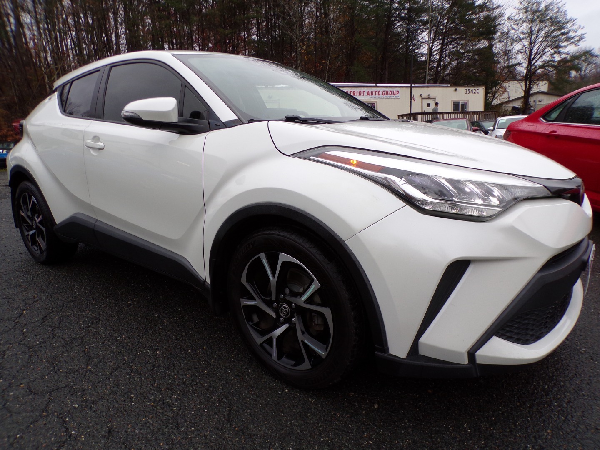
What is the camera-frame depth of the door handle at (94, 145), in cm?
242.2
